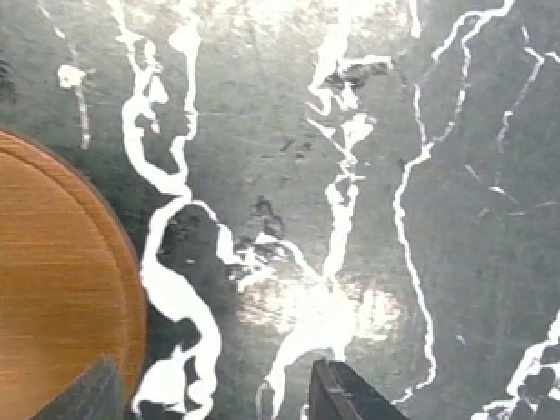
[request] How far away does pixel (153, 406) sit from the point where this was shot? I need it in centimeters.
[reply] 22.8
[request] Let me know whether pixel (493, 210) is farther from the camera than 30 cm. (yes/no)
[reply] no
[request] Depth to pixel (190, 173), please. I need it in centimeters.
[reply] 22.1
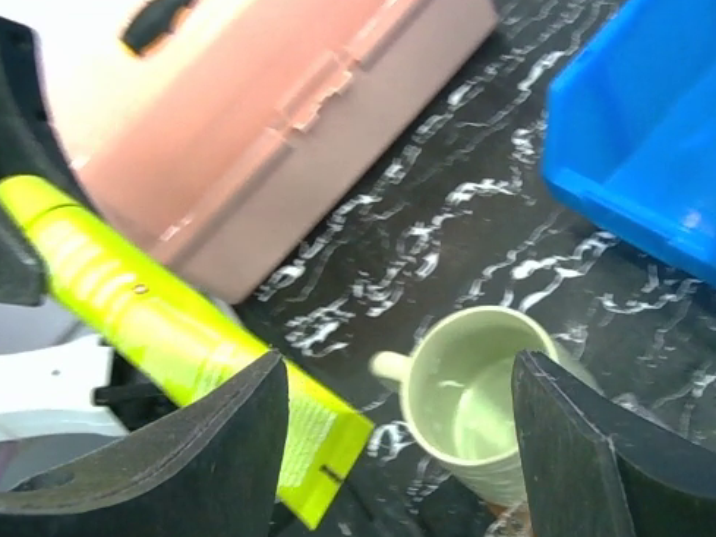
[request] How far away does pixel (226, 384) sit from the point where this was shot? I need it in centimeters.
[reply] 12.2
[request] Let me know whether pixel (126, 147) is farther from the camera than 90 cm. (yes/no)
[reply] no
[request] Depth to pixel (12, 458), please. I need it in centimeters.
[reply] 67.8
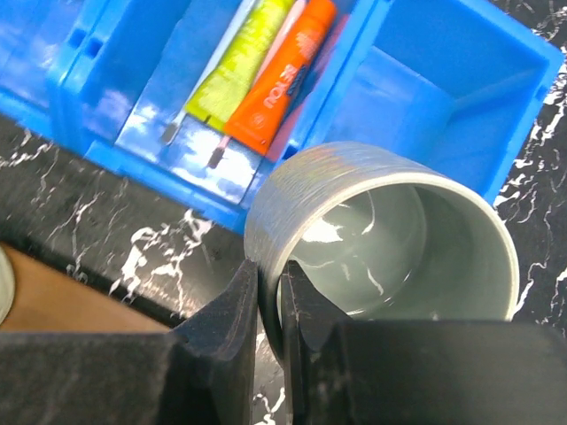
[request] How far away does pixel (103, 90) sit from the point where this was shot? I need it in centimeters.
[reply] 26.7
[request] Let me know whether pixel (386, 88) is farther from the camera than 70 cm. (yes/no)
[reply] no
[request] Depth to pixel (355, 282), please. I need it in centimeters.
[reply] 21.3
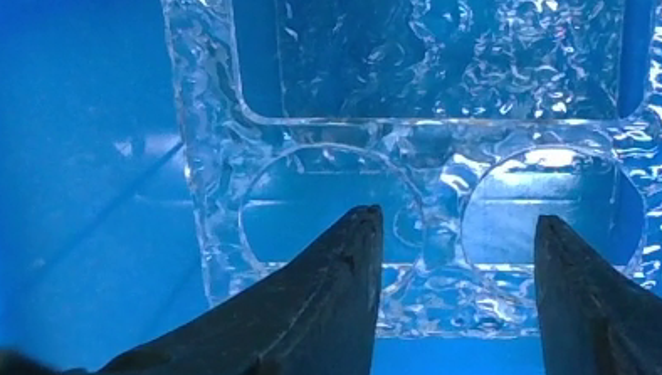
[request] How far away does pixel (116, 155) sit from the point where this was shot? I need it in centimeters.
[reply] 16.7
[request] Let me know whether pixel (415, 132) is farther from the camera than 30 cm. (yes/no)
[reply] no
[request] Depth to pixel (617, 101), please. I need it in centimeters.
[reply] 13.9
